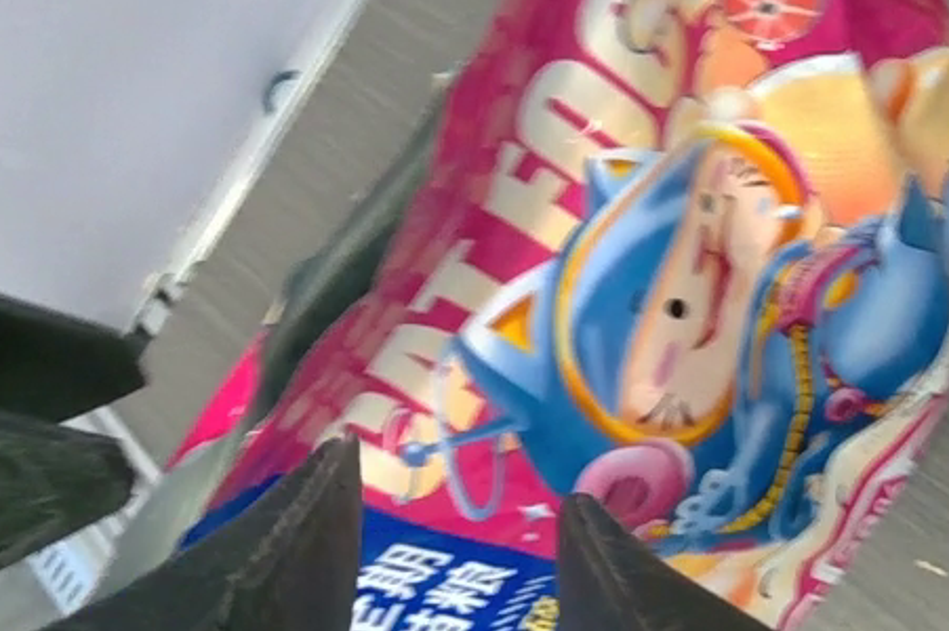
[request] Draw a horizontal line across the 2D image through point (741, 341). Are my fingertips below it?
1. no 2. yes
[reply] 2. yes
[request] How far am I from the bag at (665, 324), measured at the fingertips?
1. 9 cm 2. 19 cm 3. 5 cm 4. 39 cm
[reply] 1. 9 cm
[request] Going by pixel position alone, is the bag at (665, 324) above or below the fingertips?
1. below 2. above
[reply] 2. above
